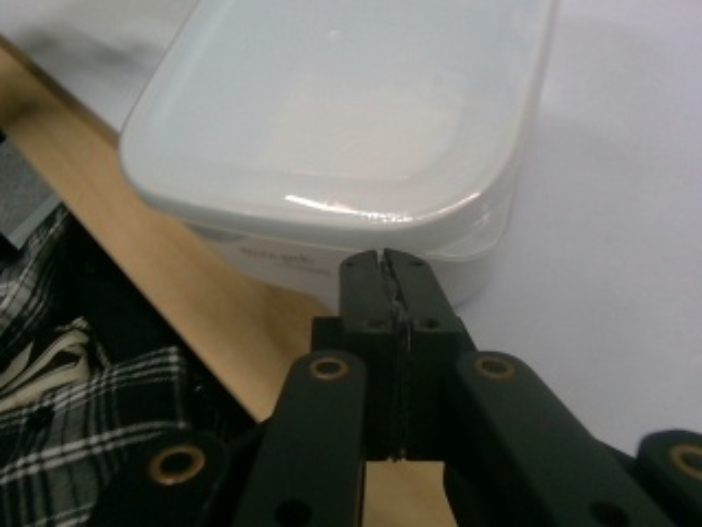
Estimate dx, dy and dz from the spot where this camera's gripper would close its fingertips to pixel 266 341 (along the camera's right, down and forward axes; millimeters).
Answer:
(-39, 24, 74)

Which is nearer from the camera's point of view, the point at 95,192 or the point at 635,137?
the point at 635,137

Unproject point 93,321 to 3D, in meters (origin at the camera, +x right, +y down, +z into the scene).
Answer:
(-0.128, 0.029, 0.232)

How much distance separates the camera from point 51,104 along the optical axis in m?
0.30

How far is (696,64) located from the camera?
18.0 centimetres

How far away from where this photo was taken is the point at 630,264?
0.507ft

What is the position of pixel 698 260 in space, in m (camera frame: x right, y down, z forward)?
(0.108, -0.001, 0.149)

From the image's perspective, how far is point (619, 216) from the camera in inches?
6.38

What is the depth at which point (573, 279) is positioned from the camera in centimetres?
15.7

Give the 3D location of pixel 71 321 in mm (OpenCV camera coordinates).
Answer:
(-143, 30, 239)

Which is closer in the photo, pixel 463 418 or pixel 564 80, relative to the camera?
pixel 463 418

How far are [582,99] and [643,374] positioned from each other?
0.347 feet

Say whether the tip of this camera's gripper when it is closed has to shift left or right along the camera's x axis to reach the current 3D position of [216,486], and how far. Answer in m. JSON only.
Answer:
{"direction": "left", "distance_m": 0.021}

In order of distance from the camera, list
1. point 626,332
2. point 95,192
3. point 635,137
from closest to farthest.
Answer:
1. point 626,332
2. point 635,137
3. point 95,192

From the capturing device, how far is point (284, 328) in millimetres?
187

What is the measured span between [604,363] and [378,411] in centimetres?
9.8

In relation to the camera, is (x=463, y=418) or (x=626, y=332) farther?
(x=626, y=332)

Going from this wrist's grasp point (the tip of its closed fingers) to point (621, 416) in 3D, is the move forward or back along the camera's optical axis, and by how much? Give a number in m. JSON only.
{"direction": "forward", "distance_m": 0.025}

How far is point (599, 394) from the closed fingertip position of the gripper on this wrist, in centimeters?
7.9

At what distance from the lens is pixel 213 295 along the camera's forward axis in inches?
7.97

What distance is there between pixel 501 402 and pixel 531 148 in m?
0.14

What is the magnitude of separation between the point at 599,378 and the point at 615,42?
0.450ft

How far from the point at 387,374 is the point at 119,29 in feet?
1.00

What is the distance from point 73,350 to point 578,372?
218 mm

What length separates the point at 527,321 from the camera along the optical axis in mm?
155

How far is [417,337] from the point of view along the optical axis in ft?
0.25

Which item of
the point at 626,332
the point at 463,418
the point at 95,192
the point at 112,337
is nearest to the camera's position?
the point at 463,418
